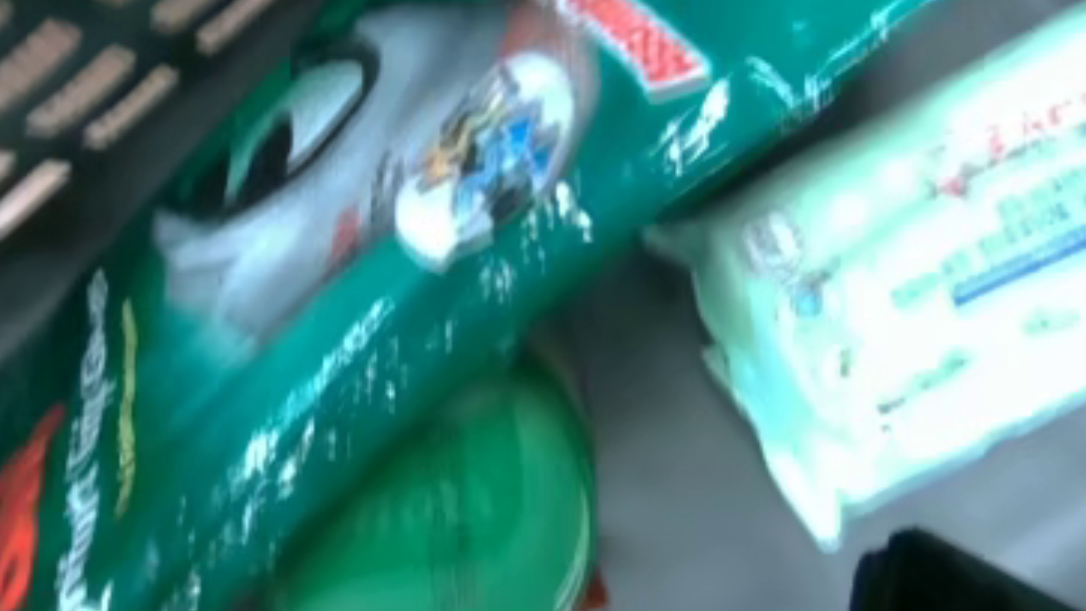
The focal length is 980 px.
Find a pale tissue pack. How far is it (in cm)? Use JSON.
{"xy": [1051, 226], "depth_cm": 19.9}
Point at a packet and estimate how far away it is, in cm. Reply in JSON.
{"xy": [566, 46], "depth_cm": 13.9}
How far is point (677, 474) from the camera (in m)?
0.243
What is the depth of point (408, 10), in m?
0.190
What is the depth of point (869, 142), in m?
0.208
